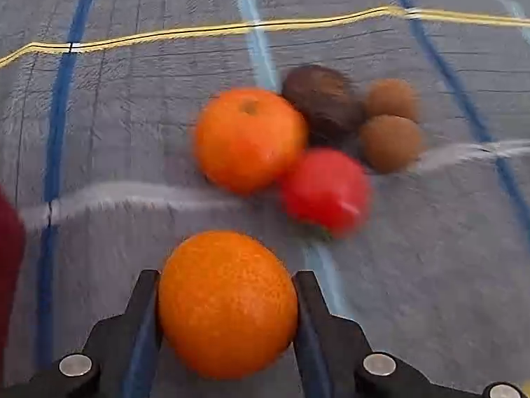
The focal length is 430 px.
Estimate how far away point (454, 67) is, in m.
0.216
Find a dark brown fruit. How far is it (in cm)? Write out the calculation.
Location: (323, 104)
Endpoints: (304, 63), (350, 143)
Size in the image = √((350 − 304)² + (143 − 63)²) = 92 px
Physical size ≈ 3.9 cm
Depth = focal length × physical size ÷ size in the image = 430 × 3.9 ÷ 92 = 18.2 cm
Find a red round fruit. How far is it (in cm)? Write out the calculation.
Location: (326, 194)
Endpoints: (288, 173), (368, 206)
Size in the image = √((368 − 288)² + (206 − 173)²) = 87 px
Physical size ≈ 3.1 cm
Depth = focal length × physical size ÷ size in the image = 430 × 3.1 ÷ 87 = 15.3 cm
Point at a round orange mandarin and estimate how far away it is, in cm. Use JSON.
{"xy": [228, 304], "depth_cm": 9.3}
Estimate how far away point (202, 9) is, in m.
0.248
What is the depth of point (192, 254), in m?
0.104
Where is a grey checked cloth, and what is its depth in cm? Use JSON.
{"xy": [477, 258], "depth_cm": 14.8}
